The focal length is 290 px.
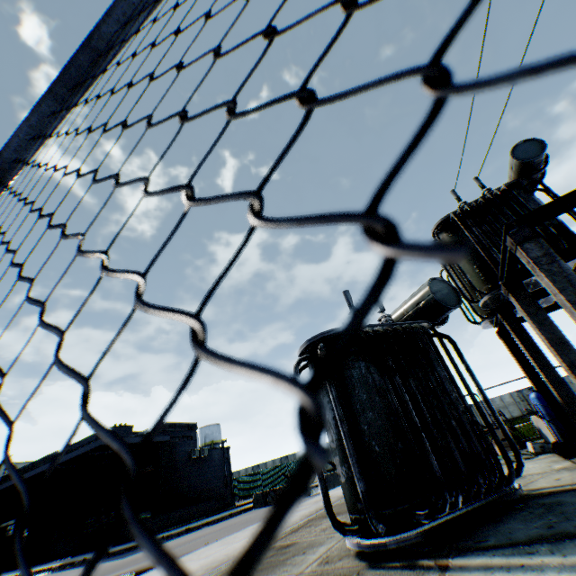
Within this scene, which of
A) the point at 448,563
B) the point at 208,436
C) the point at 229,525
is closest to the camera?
the point at 448,563

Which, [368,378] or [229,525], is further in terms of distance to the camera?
[229,525]

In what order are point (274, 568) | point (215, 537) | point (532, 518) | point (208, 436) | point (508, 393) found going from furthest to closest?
point (208, 436) > point (508, 393) > point (215, 537) > point (274, 568) > point (532, 518)

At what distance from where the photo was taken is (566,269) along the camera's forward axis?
13.5ft

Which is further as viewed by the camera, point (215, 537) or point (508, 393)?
point (508, 393)

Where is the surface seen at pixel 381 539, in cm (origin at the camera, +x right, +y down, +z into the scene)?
(114, 309, 354)

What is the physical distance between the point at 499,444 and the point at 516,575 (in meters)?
1.99

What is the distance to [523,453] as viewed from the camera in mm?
8914

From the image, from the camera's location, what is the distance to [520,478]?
5688 mm

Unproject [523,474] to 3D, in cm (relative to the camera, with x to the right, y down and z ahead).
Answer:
(485, 385, 594)

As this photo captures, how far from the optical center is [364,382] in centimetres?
457

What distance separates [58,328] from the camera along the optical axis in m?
0.26

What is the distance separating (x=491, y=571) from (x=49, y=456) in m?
32.8

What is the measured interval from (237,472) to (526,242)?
47.6m

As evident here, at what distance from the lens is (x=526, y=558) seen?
8.45 ft

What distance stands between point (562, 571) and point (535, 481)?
12.7 ft

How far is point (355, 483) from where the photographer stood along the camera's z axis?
4.00m

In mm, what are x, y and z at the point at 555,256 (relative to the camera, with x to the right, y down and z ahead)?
(3926, -455, 4223)

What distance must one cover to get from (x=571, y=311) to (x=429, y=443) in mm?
2703

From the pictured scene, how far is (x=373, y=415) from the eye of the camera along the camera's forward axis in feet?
14.1

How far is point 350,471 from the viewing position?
408 cm

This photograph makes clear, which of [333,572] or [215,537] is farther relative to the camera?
[215,537]

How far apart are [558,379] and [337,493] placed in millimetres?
9266
